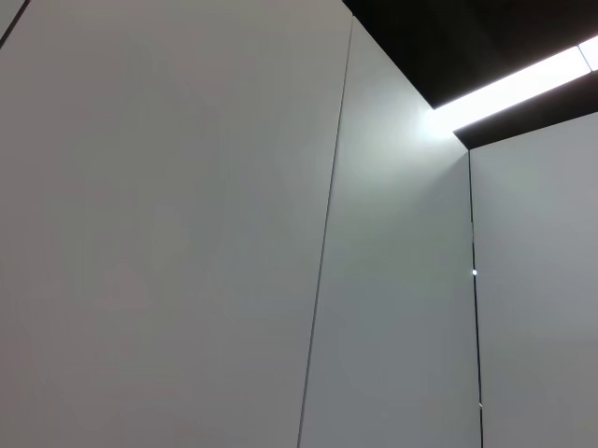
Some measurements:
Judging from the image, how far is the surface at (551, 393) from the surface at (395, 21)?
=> 230.7 centimeters
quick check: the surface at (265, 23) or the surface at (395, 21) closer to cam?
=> the surface at (265, 23)
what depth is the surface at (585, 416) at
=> 90.0 centimeters
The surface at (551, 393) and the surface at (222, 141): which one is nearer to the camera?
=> the surface at (222, 141)
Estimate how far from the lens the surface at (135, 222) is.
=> 51.8 centimeters
